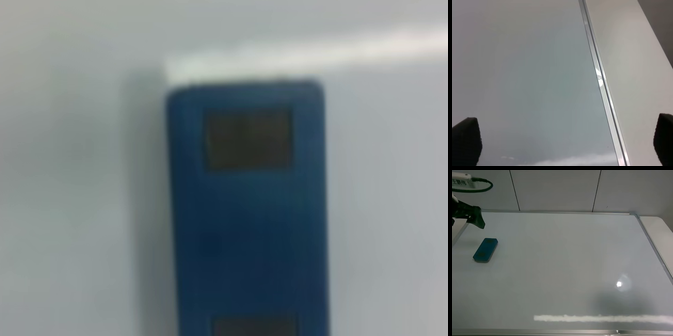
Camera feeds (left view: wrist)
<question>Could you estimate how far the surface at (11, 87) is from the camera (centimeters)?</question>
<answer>Approximately 21.4 cm</answer>
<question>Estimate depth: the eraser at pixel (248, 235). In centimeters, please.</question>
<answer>Approximately 20.6 cm</answer>
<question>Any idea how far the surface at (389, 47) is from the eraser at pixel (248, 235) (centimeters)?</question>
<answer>Approximately 7.5 cm</answer>
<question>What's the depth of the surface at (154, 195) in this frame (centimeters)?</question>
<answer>Approximately 22.1 cm</answer>
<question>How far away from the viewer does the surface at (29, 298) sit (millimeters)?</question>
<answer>Approximately 226 mm</answer>
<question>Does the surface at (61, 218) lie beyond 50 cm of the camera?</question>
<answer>Nope</answer>
